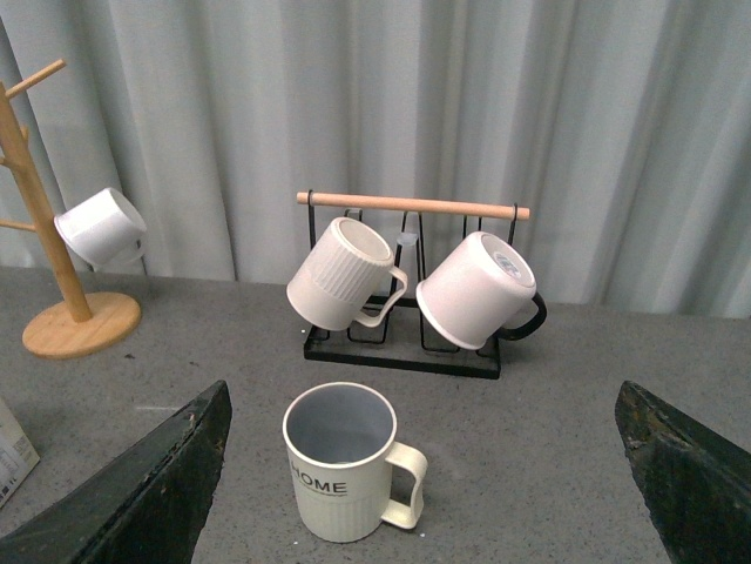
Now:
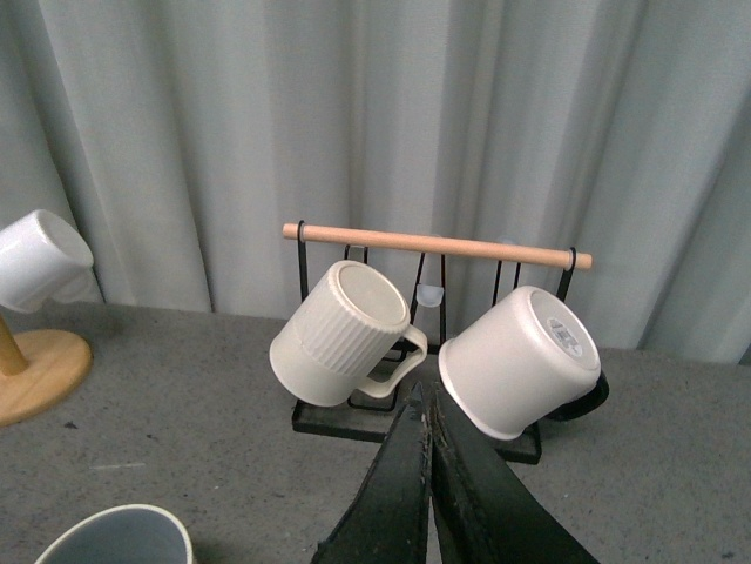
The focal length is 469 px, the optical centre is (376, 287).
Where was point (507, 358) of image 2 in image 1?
[463, 280]
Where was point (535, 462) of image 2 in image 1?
[496, 377]
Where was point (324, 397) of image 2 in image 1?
[330, 321]
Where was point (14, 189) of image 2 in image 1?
[82, 177]
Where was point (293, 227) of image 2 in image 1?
[304, 194]
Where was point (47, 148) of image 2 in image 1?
[108, 145]
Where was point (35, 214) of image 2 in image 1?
[107, 190]
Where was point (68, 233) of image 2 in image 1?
[130, 207]
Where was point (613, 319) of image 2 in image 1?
[568, 278]
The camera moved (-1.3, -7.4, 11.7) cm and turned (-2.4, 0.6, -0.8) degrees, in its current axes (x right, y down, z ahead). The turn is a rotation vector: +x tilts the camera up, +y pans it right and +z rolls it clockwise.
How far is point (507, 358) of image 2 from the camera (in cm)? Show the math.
Same point in image 1: (463, 280)
Lens distortion: small
With the camera's turn undone = (463, 280) rotated by (2.4, -0.6, 0.8) degrees = (458, 262)
Shift in y = 262 − 358 = -96 px
Pixels from centre = 262 − 287 = -25 px
Depth = (focal length × move down − pixels from centre × move ahead) ÷ shift = (469 × (-7.4) − (-25) × 11.7) ÷ (-96) = (-3470.6 − (-292.5)) ÷ (-96) = -3178.1 ÷ (-96) = 33.1 cm
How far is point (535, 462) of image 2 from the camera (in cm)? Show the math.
Same point in image 1: (496, 377)
Lens distortion: small
With the camera's turn undone = (496, 377) rotated by (2.4, -0.6, 0.8) degrees = (489, 358)
Shift in y = 358 − 462 = -104 px
Pixels from centre = 358 − 287 = 71 px
Depth = (focal length × move down − pixels from centre × move ahead) ÷ shift = (469 × (-7.4) − 71 × 11.7) ÷ (-104) = (-3470.6 − 830.7) ÷ (-104) = -4301.3 ÷ (-104) = 41.4 cm
